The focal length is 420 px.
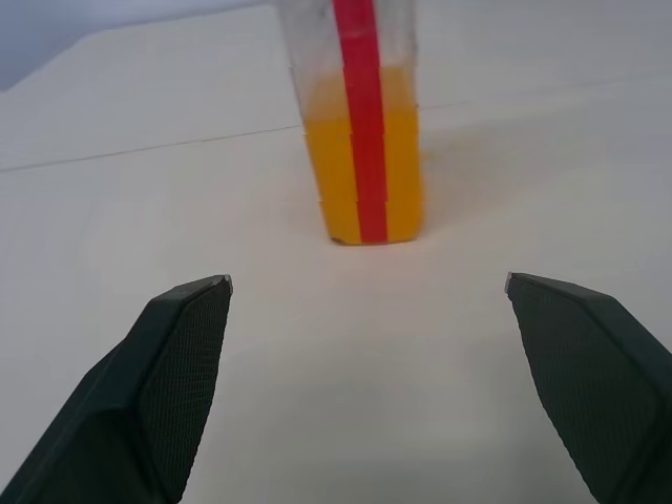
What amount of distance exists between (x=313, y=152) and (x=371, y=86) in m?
0.033

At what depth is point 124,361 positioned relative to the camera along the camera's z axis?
0.207ft

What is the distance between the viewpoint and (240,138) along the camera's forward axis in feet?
0.911

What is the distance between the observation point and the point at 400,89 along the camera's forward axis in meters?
0.138

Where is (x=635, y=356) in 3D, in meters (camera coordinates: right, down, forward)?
(0.046, 0.015, 0.062)

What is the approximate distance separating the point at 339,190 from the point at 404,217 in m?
0.030

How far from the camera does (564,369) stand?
7.8 cm

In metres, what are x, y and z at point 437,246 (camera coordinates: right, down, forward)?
(0.043, -0.004, 0.176)

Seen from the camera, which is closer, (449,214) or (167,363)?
(167,363)

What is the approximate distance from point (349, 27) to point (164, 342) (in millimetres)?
108

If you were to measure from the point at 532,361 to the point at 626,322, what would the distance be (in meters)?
0.024

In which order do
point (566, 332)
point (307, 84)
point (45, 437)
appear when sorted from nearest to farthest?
1. point (45, 437)
2. point (566, 332)
3. point (307, 84)

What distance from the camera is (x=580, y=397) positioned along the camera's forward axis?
2.87 inches

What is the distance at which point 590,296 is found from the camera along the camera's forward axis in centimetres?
7.6

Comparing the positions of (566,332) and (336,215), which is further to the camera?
(336,215)

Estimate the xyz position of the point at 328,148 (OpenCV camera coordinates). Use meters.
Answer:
(-0.003, -0.039, 0.152)

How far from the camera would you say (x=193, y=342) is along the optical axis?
0.251 ft

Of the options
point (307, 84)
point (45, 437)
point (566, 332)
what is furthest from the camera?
point (307, 84)

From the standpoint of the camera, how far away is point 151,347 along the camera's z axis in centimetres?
6.5

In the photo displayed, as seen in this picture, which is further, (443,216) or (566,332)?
(443,216)

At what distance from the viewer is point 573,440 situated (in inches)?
2.92

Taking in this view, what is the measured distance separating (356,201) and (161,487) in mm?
122
